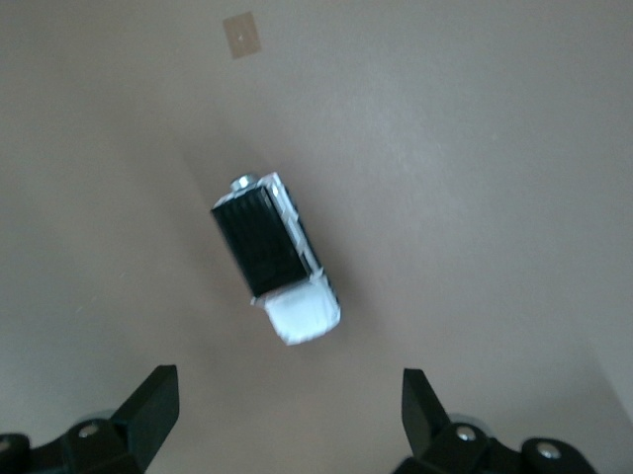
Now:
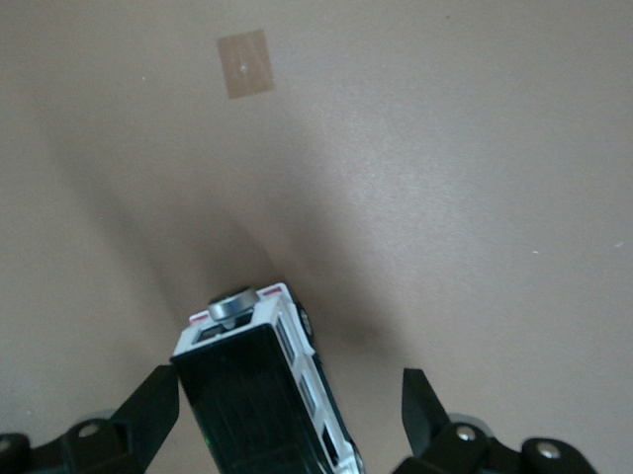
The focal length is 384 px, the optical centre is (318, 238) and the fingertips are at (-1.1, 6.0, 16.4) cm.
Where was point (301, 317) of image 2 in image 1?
[288, 195]
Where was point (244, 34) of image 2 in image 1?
[240, 15]
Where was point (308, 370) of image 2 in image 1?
[292, 221]
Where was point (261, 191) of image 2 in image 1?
[257, 116]
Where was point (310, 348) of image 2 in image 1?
[295, 214]
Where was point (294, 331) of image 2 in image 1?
[282, 197]
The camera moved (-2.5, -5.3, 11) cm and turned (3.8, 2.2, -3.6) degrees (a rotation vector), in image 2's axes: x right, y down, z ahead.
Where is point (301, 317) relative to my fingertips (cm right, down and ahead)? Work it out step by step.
Same point in image 1: (288, 195)
Lens distortion: small
Corrected for the turn = (288, 195) rotated by (-3.8, -2.2, 3.6) degrees = (275, 218)
Disparity in y = 218 - 317 = -99 px
Pixels from centre = 218 - 238 = -20 px
Depth = (focal length * move down - pixels from centre * move ahead) / disparity = (384 * (-5.3) - (-20) * 11) / (-99) = (-2035.2 - (-220)) / (-99) = -1815.2 / (-99) = 18.3 cm
Right of the camera = (x - centre x) * depth / focal length = (301 - 318) * 18.3 / 384 = -0.8 cm
Down from the camera = (y - centre y) * depth / focal length = (317 - 238) * 18.3 / 384 = 3.8 cm
From the fingertips = (right, down, depth) - fingertips = (-0.8, 3.8, 18.3) - (-1.1, 6.0, 16.4) = (0.3, -2.2, 1.9) cm
Would closing now pinch that exact spot? no
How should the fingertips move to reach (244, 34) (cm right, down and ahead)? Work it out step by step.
Same point in image 1: (240, 15)
Lens distortion: small
Corrected for the turn = (240, 15) rotated by (-3.8, -2.2, 3.6) degrees = (241, 42)
Disparity in y = 42 - 34 = 8 px, too small to triangulate
Depth ≈ 18.4 cm
Right of the camera = (x - centre x) * depth / focal length = (244 - 318) * 18.4 / 384 = -3.5 cm
Down from the camera = (y - centre y) * depth / focal length = (34 - 238) * 18.4 / 384 = -9.8 cm
From the fingertips = (right, down, depth) - fingertips = (-3.5, -9.8, 18.4) - (-1.1, 6.0, 16.4) = (-2.4, -15.8, 2.0) cm
Would closing now pinch that exact spot? no
